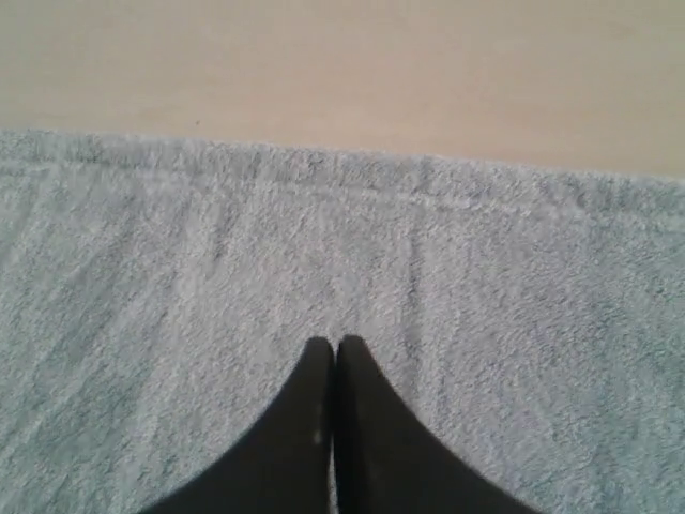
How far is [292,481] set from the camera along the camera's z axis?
65 mm

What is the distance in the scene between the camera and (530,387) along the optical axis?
19.4 centimetres

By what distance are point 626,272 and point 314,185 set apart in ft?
0.424

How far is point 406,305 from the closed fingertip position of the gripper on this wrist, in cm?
9.0

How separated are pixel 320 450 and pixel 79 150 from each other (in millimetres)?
206

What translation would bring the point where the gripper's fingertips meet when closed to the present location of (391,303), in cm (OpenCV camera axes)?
(2.0, -0.5, 8.7)

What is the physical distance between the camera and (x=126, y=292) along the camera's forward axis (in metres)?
0.212

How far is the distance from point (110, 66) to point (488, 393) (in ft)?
0.712

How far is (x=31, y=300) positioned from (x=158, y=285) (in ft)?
0.166

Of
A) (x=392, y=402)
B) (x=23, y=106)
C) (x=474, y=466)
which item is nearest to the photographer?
(x=392, y=402)

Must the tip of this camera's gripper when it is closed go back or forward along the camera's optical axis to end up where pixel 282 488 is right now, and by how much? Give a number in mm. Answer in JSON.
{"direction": "back", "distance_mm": 57}

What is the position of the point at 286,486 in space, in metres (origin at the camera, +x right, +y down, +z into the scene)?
(-0.007, 0.030, 0.064)

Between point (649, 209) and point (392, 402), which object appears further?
point (649, 209)

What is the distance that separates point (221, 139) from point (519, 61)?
0.457 feet

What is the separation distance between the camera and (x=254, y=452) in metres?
0.072

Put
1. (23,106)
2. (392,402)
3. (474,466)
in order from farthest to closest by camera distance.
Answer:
(23,106), (474,466), (392,402)

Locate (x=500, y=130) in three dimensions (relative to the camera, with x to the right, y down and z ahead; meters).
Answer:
(0.069, -0.046, 0.230)

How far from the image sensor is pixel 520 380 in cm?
19.5

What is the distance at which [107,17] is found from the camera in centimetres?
25.7

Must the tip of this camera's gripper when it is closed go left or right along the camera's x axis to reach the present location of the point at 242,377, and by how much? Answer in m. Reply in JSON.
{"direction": "left", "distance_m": 0.037}

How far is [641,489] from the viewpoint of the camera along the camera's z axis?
182mm

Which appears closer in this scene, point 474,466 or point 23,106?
point 474,466

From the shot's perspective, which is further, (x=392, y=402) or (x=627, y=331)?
(x=627, y=331)

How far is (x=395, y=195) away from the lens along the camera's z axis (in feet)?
0.727

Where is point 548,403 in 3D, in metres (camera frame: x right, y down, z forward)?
(0.075, 0.060, 0.192)

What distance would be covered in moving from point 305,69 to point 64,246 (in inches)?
5.10

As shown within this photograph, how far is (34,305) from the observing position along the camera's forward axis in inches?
8.33
